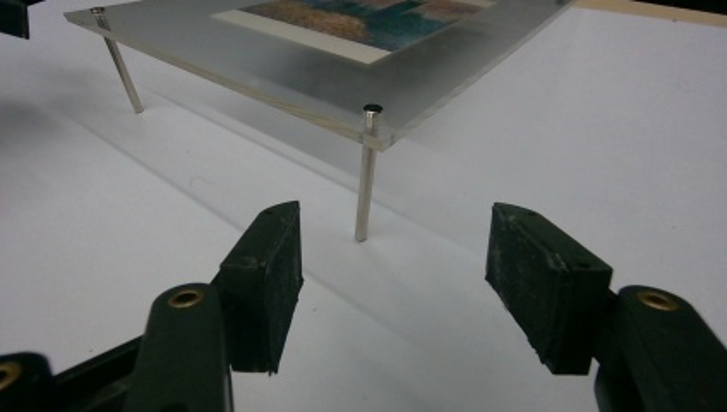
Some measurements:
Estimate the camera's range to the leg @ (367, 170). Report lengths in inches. The depth is 6.4in.
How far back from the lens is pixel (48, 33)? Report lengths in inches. Depth: 15.5in.
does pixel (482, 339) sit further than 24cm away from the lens no
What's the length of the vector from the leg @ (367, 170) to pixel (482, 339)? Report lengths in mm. Roughly 85mm.
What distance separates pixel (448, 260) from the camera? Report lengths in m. Maybe 0.178m.
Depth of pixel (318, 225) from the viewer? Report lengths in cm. Maybe 19.8cm.
